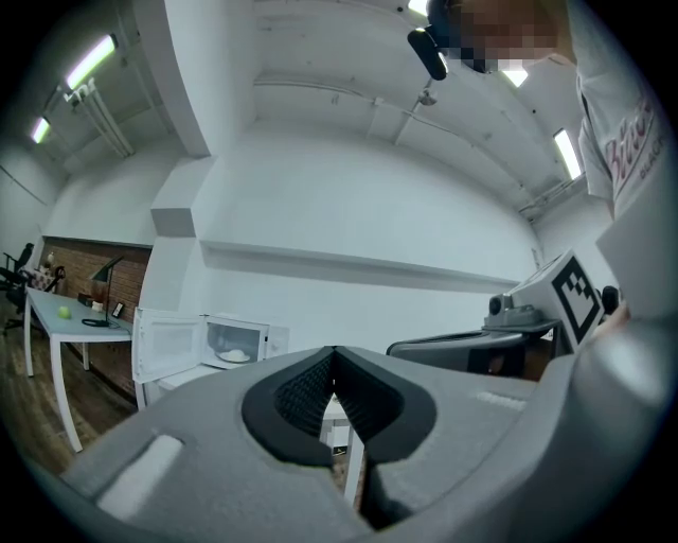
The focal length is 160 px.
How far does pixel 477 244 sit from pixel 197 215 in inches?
102.73

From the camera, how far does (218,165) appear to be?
0.956 metres

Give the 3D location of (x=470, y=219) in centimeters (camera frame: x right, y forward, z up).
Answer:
(163.6, 156.3, 61.2)

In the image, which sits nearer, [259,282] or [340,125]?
[259,282]

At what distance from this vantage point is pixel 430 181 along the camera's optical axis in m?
1.582

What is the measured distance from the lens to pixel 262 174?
1.156m

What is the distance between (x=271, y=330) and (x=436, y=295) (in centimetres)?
137.5

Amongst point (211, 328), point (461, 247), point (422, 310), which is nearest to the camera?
point (211, 328)

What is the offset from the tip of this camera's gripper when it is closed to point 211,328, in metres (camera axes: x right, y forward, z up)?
(-0.661, 0.571, -0.256)

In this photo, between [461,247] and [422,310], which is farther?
[461,247]

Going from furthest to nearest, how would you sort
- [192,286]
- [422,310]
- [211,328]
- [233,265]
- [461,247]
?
[461,247]
[422,310]
[233,265]
[192,286]
[211,328]

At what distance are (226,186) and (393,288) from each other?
1.609 m

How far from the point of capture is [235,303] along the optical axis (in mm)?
992

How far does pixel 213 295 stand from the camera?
3.193ft

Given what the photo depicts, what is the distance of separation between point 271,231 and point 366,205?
0.770 meters

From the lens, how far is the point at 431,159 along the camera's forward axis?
177.3cm

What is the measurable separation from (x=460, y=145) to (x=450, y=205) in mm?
1015

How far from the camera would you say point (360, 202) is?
4.115ft

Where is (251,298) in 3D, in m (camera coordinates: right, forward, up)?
(-0.591, 1.026, -0.205)

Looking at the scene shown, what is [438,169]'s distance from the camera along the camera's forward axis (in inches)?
67.93

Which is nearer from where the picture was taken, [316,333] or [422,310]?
[316,333]

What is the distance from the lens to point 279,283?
1094 millimetres

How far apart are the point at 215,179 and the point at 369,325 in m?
1.620

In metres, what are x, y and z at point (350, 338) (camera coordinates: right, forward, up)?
(0.096, 1.073, -0.494)

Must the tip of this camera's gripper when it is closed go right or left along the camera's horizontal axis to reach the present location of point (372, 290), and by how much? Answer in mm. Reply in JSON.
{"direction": "right", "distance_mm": 269}

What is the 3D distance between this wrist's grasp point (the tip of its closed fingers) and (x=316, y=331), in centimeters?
102.0

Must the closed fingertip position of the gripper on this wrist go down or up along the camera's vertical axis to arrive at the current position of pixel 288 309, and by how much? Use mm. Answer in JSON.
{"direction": "down", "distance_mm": 222}
